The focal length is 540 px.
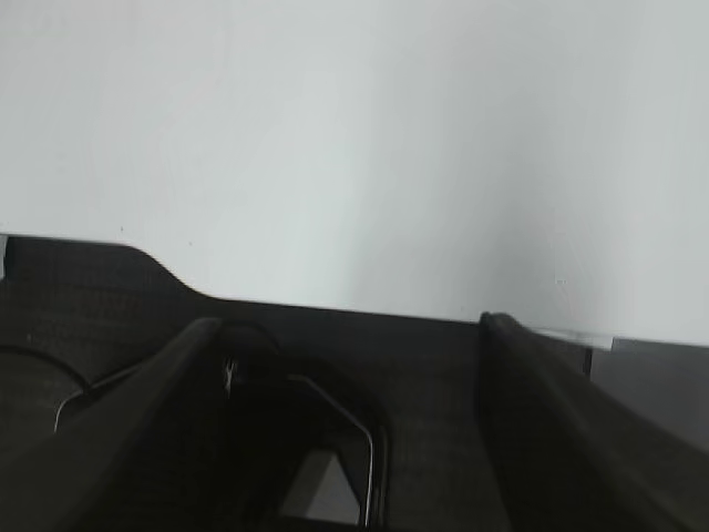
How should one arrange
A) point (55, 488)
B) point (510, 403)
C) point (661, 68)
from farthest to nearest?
1. point (661, 68)
2. point (510, 403)
3. point (55, 488)

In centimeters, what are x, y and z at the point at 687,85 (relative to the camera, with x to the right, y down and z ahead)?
(16.5, -8.0, 27.4)

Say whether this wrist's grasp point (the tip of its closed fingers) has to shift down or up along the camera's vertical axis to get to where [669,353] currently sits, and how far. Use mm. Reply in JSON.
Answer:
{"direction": "down", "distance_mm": 26}

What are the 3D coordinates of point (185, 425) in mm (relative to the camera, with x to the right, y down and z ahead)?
(-30, 31, 95)

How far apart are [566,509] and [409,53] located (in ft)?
0.84

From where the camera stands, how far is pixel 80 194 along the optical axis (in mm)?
303

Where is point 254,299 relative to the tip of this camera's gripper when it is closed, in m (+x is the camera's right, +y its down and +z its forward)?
(-0.053, 0.003, 0.167)

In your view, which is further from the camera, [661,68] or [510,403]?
[661,68]

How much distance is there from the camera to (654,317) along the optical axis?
0.27m

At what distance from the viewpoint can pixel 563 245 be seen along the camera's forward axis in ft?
0.90

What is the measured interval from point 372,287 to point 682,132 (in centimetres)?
17.3

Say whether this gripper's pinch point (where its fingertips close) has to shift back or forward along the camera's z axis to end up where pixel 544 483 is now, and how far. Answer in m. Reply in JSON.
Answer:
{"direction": "back", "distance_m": 0.036}

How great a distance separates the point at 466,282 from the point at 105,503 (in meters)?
0.23

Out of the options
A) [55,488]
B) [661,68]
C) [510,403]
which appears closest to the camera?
[55,488]

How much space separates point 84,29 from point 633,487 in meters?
0.35

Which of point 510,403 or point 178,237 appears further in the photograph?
point 178,237

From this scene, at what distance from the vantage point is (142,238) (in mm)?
297

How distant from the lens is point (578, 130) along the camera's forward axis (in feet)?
0.91

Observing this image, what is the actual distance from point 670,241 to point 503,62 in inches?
4.81

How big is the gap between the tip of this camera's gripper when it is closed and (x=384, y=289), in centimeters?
16.1

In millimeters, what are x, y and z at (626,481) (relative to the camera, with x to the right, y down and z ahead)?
(31, 27, 63)

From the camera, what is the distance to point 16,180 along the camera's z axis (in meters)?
0.31

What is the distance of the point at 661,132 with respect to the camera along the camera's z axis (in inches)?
10.77

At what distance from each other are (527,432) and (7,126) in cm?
33.2

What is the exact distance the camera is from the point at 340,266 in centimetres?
28.5

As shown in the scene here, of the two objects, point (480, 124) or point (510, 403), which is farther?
point (480, 124)

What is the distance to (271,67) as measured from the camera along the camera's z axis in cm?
29.8
